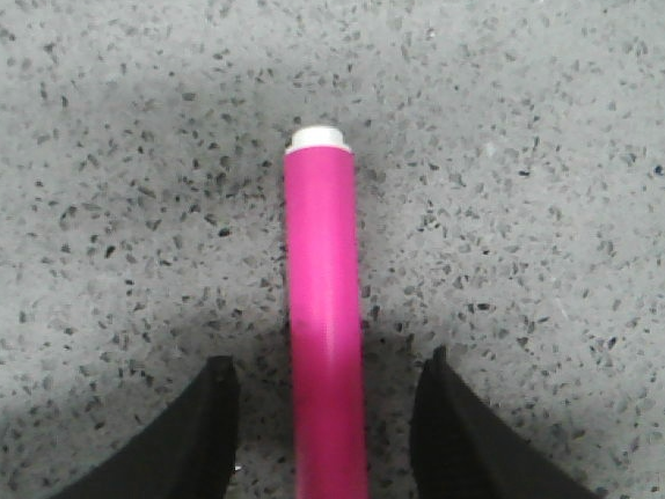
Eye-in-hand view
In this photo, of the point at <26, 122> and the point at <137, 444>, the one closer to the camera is the point at <137, 444>.
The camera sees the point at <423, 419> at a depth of 4.2 inches.
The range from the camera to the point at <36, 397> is 4.9 inches.
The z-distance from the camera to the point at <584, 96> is 5.9 inches.
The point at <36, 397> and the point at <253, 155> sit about 2.8 inches from each other.
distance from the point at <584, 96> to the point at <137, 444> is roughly 5.3 inches
